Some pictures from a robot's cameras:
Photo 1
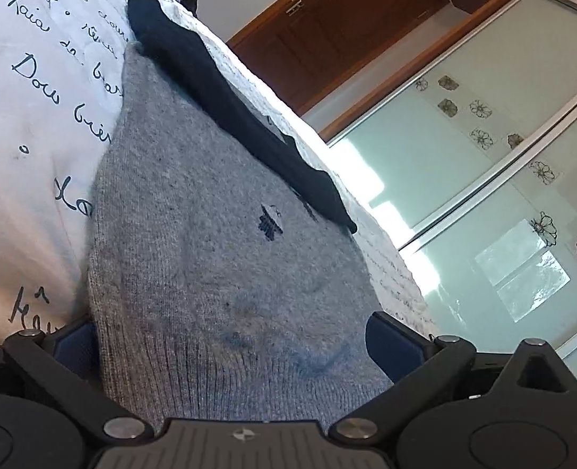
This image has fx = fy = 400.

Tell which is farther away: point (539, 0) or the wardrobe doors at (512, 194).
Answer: In this photo, of point (539, 0) and the wardrobe doors at (512, 194), the more distant one is point (539, 0).
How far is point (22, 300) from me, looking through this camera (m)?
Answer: From the lens, point (22, 300) is about 0.1 metres away.
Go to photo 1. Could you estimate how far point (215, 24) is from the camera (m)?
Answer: The distance from the camera to point (215, 24) is 2.4 metres.
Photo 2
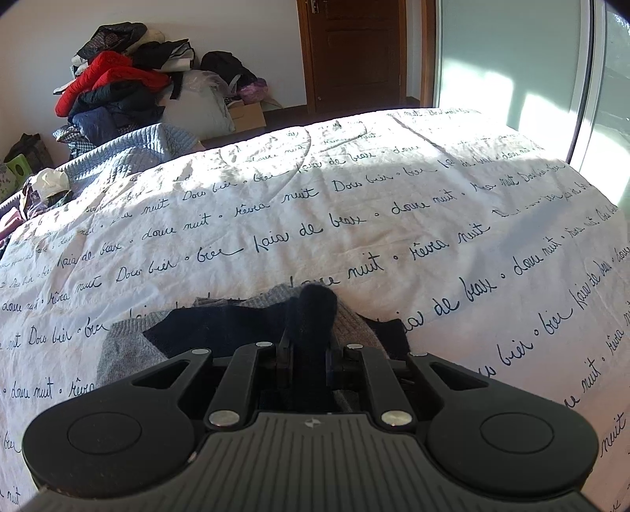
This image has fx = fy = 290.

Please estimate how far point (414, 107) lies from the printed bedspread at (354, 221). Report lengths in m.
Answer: In the real scene, point (414, 107) and the printed bedspread at (354, 221) are separated by 2.4 metres, point to point.
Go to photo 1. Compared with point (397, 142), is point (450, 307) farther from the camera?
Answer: No.
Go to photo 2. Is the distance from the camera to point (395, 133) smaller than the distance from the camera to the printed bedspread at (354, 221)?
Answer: No.
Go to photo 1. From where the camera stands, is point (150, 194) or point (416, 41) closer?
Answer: Of point (150, 194) and point (416, 41), the camera is closer to point (150, 194).
